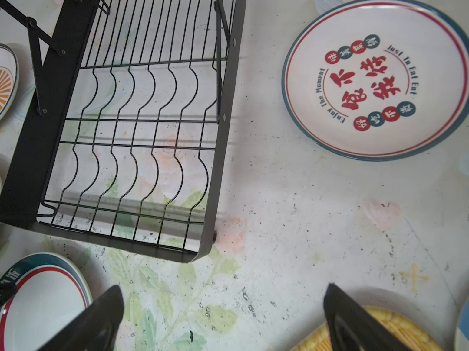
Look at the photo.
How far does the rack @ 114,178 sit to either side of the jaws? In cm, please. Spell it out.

sixteen centimetres left

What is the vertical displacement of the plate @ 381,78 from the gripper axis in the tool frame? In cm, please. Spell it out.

eight centimetres up

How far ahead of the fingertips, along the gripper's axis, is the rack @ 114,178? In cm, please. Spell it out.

twenty-two centimetres

